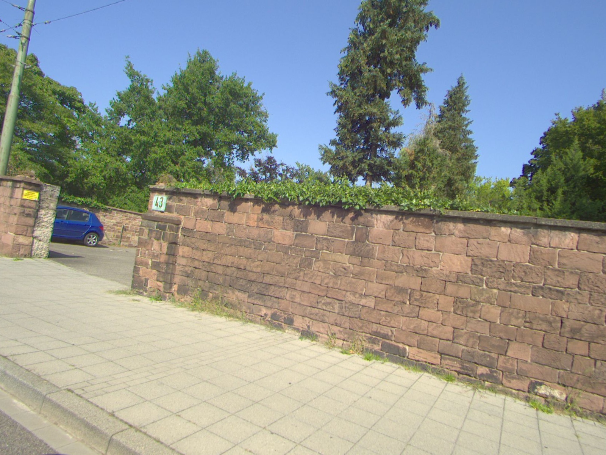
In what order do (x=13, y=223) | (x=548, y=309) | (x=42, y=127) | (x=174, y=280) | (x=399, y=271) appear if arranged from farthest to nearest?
1. (x=42, y=127)
2. (x=13, y=223)
3. (x=174, y=280)
4. (x=399, y=271)
5. (x=548, y=309)

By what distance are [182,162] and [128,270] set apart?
65.6ft

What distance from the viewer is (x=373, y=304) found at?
16.4ft

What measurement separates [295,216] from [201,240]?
1971 millimetres

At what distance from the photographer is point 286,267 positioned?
19.2 ft

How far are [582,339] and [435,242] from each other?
1.81 m

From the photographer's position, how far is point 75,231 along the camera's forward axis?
16062mm

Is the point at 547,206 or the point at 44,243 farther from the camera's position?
the point at 547,206

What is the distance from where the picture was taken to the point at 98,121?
33858 millimetres

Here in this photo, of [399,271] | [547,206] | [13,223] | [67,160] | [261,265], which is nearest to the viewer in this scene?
[399,271]

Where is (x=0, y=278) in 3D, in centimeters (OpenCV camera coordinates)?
(-561, 92, 712)

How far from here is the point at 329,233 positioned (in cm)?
552

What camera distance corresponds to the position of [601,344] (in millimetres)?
3736

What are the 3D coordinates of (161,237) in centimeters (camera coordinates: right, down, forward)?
(-265, 18, 712)

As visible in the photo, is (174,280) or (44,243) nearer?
(174,280)

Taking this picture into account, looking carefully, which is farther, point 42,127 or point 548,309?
point 42,127

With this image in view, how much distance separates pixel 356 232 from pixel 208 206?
2885 millimetres

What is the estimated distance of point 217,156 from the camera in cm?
3516

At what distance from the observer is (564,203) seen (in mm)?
16544

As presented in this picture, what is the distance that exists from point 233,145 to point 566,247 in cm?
3147

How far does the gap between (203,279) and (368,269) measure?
10.0 feet

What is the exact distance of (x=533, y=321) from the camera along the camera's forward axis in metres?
4.05

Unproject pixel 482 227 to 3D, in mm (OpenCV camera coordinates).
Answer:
(2168, -1, 4435)
